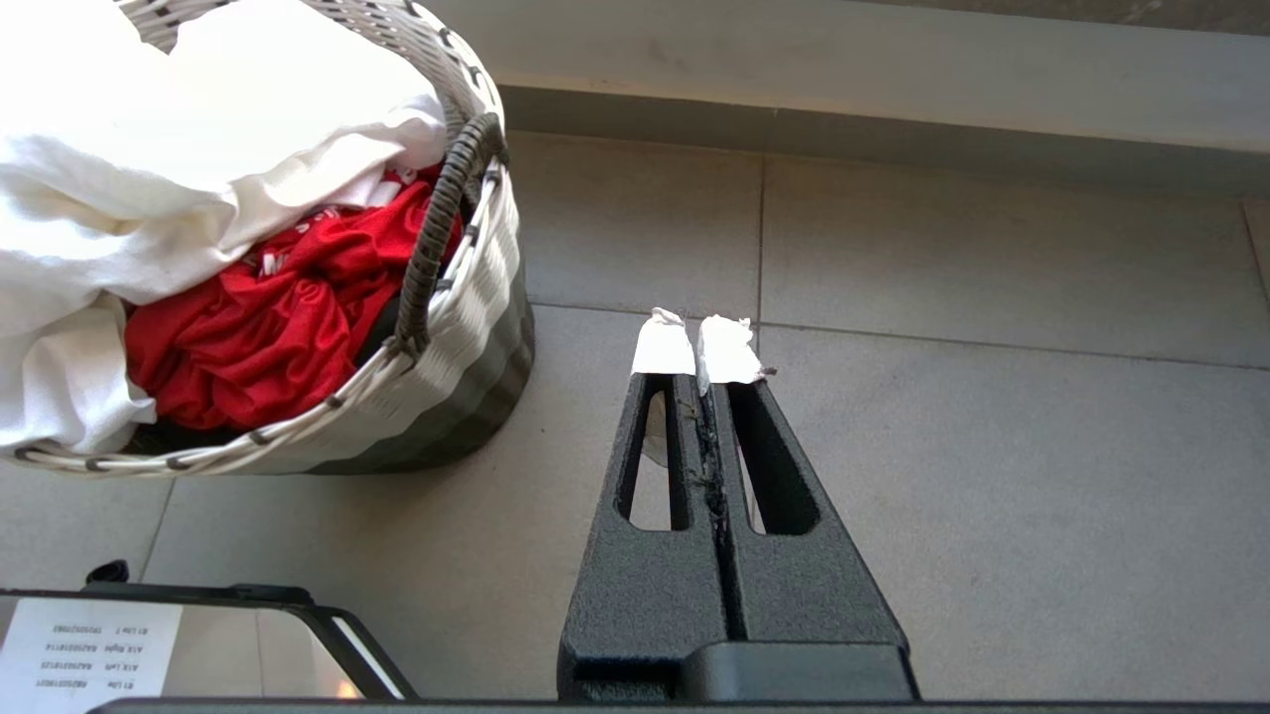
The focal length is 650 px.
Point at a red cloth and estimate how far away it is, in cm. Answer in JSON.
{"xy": [244, 345], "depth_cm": 34.2}
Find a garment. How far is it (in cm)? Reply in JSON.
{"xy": [179, 150], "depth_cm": 31.3}
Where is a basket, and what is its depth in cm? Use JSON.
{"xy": [417, 413], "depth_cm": 44.1}
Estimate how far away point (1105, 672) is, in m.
0.611
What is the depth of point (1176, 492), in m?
0.672
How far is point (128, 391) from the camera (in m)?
0.334
